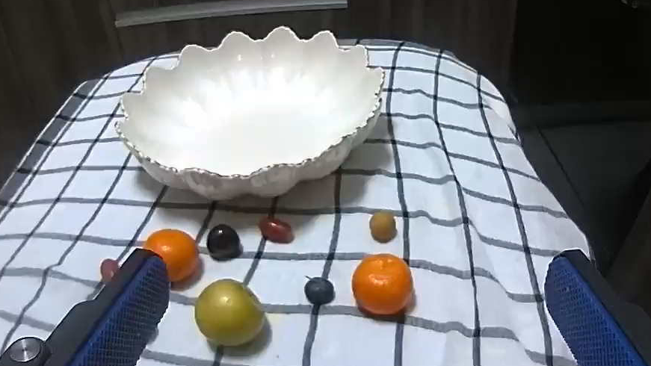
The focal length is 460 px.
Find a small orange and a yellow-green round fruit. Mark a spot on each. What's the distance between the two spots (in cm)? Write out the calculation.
Small orange: pixel (381, 283), depth: about 29.7 cm
Yellow-green round fruit: pixel (228, 313), depth: about 26.7 cm
Difference in the image plane: about 10.0 cm
Depth difference = 29.7 - 26.7 = 3.0 cm
Total distance = sqrt(difference in the image plane^2 + depth difference^2) = sqrt(10.0^2 + 3.0^2) = 10.4 cm
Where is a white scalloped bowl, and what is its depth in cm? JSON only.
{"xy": [269, 114], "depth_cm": 52.7}
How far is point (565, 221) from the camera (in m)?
0.363
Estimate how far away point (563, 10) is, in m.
0.782
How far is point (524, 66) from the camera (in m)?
1.015
